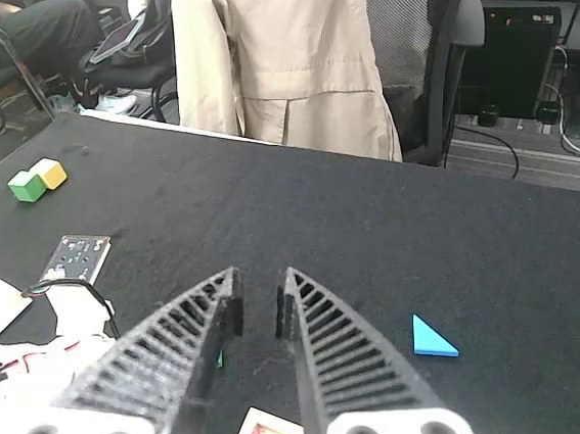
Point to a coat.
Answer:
(287, 58)

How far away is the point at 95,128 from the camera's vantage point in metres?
0.732

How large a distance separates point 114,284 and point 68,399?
45.3cm

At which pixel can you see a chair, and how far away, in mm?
[415, 49], 730 mm

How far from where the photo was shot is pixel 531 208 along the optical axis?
47.7cm

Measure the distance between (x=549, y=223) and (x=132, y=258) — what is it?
43.6cm

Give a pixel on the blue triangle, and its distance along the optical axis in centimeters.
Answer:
[431, 339], 40.2 centimeters

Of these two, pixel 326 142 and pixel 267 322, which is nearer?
pixel 267 322

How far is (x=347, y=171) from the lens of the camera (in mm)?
560

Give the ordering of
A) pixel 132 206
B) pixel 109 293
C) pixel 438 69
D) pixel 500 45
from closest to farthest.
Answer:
pixel 109 293, pixel 132 206, pixel 438 69, pixel 500 45

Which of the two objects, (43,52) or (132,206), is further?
(43,52)

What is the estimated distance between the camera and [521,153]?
4.299 ft

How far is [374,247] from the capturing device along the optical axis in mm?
477

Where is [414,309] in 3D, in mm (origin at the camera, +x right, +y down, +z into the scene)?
(111, 83, 423)

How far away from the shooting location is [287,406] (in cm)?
38.3

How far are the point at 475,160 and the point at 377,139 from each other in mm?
685

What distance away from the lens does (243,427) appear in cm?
37.2

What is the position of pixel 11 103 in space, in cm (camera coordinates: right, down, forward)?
(-123.5, -50.4, 201.2)

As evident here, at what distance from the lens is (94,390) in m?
0.084

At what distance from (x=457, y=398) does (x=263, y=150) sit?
0.376 m
